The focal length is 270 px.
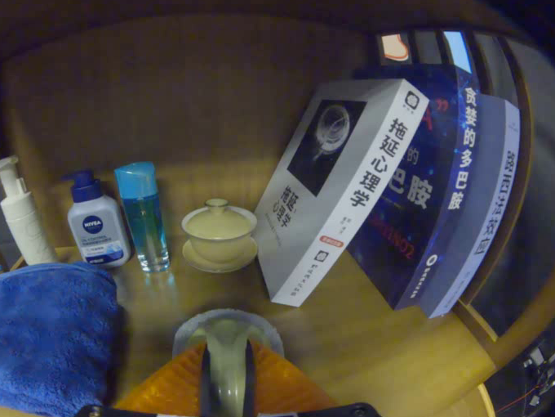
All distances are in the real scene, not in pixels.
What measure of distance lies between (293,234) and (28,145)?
36.0 cm

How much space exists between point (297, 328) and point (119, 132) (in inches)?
12.65

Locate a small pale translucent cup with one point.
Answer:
(224,329)

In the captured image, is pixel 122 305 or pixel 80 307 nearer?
pixel 80 307

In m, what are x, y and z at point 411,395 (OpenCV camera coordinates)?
(0.121, 0.162, 0.144)

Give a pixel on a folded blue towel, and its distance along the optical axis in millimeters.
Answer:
(33, 335), 105 millimeters

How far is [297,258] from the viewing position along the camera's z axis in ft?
0.734

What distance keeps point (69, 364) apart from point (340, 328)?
224 mm

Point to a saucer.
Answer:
(220, 268)

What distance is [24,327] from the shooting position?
10.8 cm

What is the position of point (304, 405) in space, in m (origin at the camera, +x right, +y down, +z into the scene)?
(0.013, 0.073, 0.065)

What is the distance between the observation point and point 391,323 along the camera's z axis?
225 millimetres

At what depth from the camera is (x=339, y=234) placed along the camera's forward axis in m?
0.214

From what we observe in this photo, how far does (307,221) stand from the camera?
0.232 metres

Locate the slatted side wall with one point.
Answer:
(547,173)

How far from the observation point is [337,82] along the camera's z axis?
27.8 cm

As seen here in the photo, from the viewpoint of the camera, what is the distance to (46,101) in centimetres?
21.9

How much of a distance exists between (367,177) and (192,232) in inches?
6.87

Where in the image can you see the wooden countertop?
(355, 339)

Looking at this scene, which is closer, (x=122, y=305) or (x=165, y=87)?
(x=122, y=305)

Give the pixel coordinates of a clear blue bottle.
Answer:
(143, 217)

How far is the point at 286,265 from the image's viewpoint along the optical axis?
235 millimetres

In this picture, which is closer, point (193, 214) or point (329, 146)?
point (329, 146)
